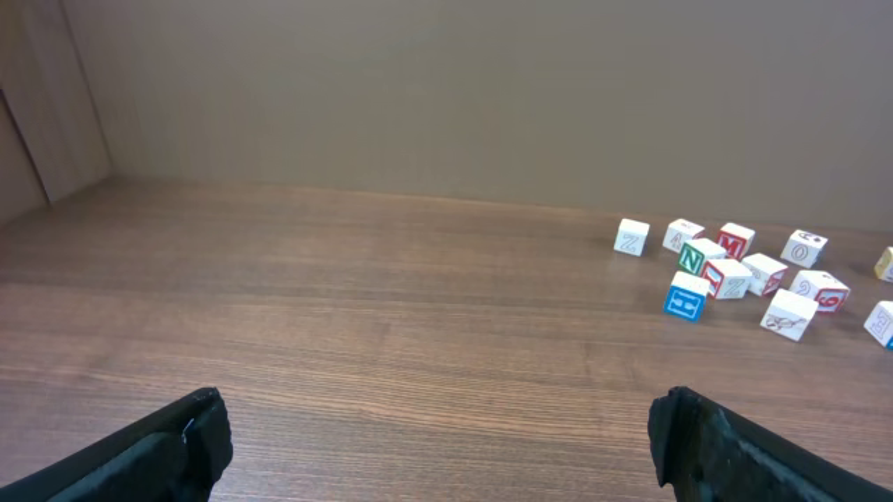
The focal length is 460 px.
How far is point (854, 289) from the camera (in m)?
0.477
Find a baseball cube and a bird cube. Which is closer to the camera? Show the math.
Baseball cube: pixel (768, 269), depth ~ 44.9 cm
Bird cube: pixel (786, 320), depth ~ 39.6 cm
Depths: 39.6 < 44.9
Answer: bird cube
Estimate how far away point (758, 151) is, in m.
0.568
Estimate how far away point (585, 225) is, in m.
0.584
